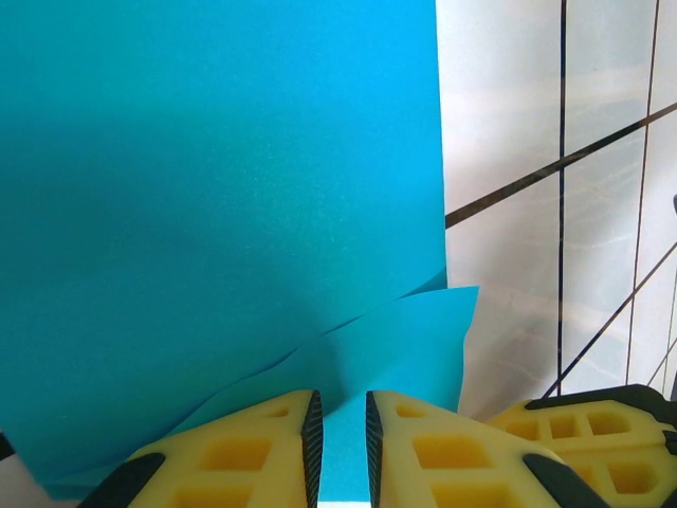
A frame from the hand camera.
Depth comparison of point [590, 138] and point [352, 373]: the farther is point [590, 138].
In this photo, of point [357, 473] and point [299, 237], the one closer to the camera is point [299, 237].
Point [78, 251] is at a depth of 6.0 centimeters.
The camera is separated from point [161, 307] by 6.9 centimeters.
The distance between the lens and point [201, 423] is 7.7 centimeters.
